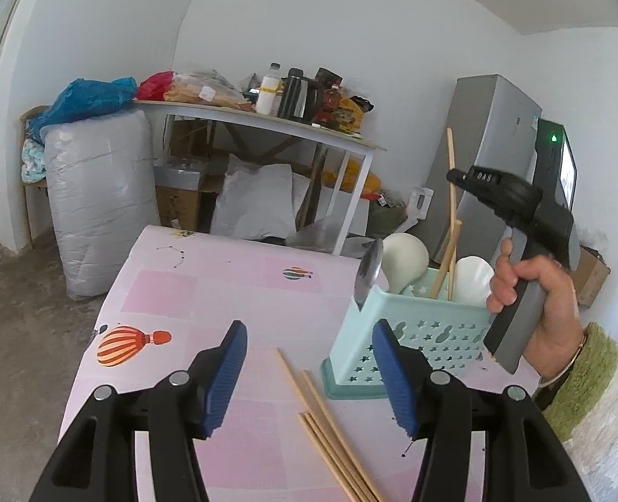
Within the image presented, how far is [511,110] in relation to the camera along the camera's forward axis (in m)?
1.43

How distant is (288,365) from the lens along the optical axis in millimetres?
287

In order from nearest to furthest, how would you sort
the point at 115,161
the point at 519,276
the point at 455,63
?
1. the point at 519,276
2. the point at 115,161
3. the point at 455,63

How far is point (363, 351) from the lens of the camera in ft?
0.76

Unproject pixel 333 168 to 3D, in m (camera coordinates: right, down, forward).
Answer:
(0.201, -0.668, 2.143)

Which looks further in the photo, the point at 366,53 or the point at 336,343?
the point at 366,53

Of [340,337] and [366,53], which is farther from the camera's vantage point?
[366,53]

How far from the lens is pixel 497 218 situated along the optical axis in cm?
184.1

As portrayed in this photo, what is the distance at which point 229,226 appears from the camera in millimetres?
1499

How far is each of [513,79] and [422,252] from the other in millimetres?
2997

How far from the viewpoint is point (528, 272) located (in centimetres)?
16.8

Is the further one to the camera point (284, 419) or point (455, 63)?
point (455, 63)

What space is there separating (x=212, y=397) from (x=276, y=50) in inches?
94.75

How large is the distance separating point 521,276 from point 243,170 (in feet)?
5.00

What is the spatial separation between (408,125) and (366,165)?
1.43 m

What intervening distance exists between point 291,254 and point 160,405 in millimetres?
465

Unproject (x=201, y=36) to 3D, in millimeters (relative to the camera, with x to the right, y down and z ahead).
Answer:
(-926, -1853, 1674)

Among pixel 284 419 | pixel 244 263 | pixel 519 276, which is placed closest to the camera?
pixel 519 276

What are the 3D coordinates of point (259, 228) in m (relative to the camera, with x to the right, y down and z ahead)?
(-0.287, -0.134, 1.588)

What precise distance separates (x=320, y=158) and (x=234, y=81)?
1.02 metres

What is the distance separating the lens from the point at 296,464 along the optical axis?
7.20 inches

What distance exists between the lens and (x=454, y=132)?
1890mm

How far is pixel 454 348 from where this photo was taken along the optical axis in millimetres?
253
